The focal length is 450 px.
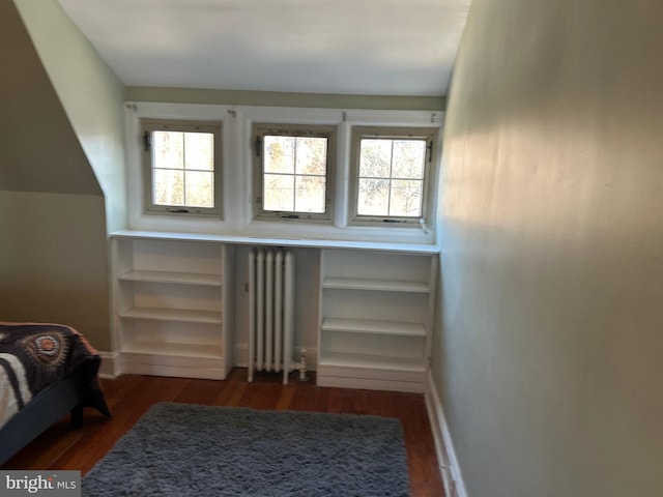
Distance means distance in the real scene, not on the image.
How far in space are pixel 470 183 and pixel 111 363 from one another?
2729 mm

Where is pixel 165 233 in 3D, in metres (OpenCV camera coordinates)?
(-1.20, -0.11, 3.28)

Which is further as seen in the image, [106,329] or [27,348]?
[106,329]

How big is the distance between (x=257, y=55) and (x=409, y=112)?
42.1 inches

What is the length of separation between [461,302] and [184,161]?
226cm

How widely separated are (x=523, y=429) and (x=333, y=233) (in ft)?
7.31

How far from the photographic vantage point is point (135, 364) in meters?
3.29

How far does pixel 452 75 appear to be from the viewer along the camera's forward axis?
110 inches

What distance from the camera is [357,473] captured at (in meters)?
2.27

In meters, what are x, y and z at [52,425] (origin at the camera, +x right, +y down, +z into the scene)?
(-1.53, 0.97, 2.49)

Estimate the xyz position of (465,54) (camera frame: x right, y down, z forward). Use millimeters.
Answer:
(704, -1019, 2375)

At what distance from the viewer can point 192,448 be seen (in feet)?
7.93

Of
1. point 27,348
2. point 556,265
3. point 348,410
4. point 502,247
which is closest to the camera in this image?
point 556,265

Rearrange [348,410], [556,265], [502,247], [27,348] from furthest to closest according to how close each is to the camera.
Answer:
[348,410] → [27,348] → [502,247] → [556,265]

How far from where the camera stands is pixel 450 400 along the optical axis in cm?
231

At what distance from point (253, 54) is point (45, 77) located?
1.16 m

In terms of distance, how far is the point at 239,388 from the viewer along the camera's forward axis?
3.12 m

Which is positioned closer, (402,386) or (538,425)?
(538,425)

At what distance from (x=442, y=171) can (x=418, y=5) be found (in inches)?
40.9

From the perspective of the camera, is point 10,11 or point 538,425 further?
point 10,11

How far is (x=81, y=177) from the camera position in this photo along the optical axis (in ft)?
9.59

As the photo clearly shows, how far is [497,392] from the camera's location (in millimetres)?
1479

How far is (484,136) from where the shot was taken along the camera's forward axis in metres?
1.85
